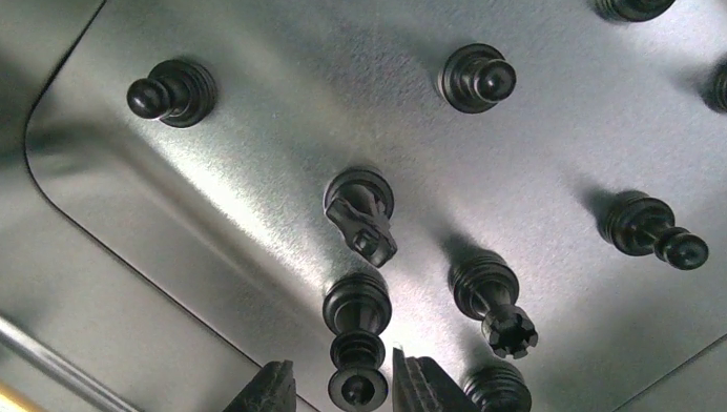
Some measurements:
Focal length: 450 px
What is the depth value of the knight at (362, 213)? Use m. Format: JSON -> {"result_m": 0.097}
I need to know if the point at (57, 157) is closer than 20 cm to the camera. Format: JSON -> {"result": true}
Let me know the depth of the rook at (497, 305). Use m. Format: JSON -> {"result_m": 0.108}
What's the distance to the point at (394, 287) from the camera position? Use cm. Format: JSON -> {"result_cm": 12.7}
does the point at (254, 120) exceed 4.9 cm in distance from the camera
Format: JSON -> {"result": true}
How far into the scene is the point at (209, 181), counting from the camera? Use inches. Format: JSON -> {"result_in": 4.6}
